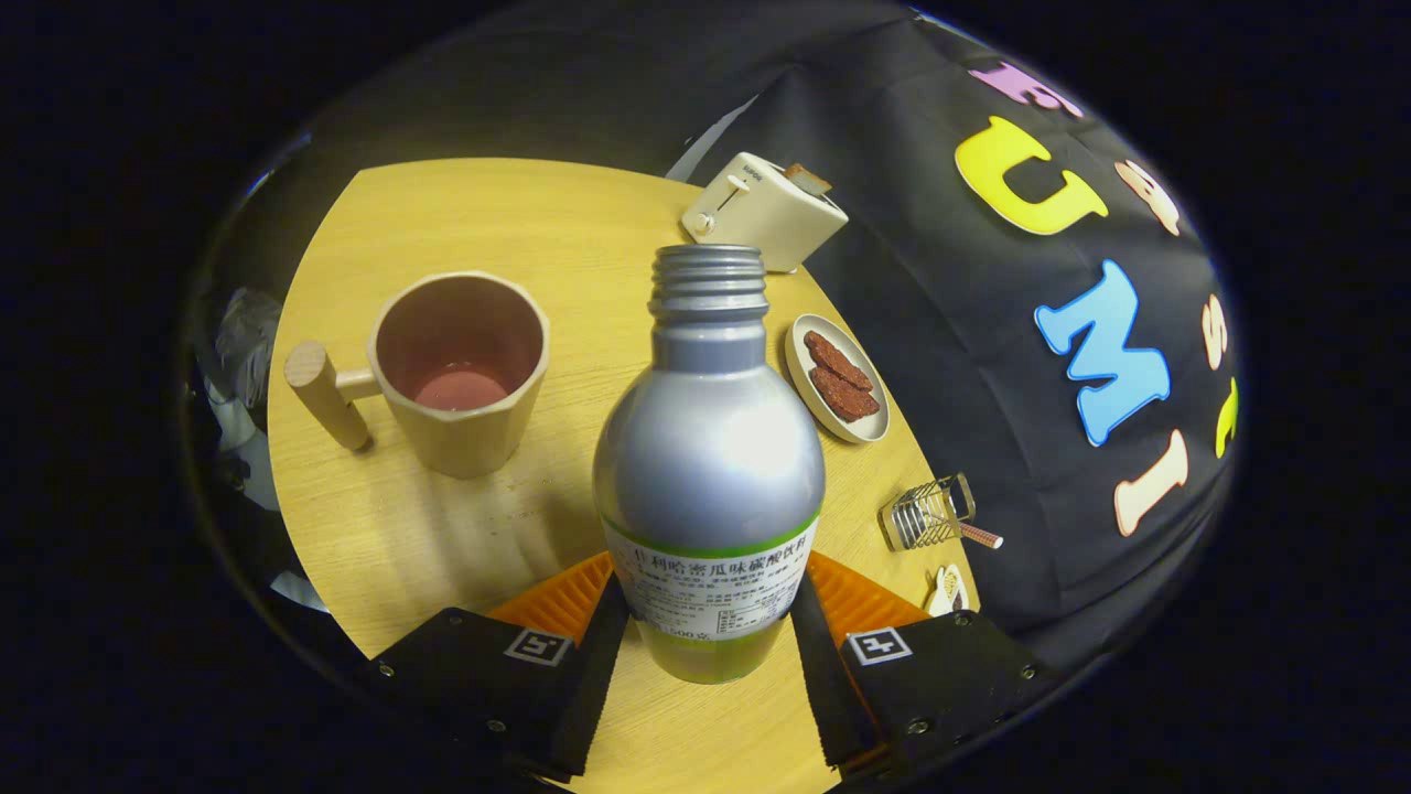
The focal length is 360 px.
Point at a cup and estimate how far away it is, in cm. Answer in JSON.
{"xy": [460, 371], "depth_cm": 21.8}
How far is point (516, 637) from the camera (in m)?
0.07
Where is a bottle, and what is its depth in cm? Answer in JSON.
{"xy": [709, 464], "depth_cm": 7.4}
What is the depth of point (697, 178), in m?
0.82
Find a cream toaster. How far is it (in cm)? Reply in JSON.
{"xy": [762, 211], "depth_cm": 39.9}
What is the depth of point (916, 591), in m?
0.37
